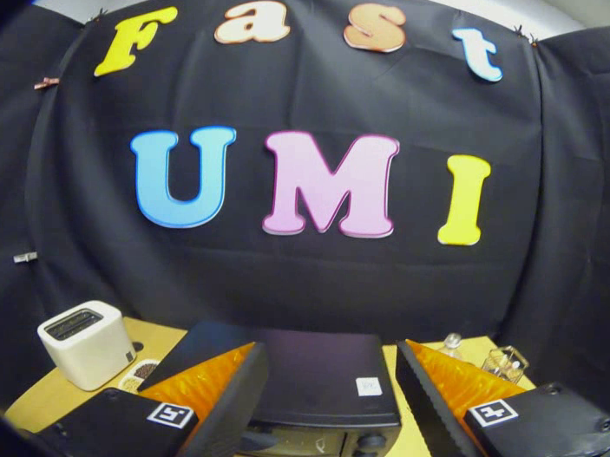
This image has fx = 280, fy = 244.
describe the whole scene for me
A two-fingered gripper with orange inner pads and black-and-white square markers reaches toward a yellowish tabletop. A black boxy appliance sits in the middle, with a white toaster to the left and clear glass-like items to the right. Behind it all hangs a dark cloth with colorful letters spelling "Fast UMI".
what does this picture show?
It shows a gripper's view of a tabletop with a black boxy appliance and a white toaster, in front of a dark cloth with colorful letters on it.
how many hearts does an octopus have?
Three hearts
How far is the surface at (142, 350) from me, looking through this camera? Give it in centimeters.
60.5 centimetres
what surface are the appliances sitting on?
They're on a yellowish, wood-colored tabletop.
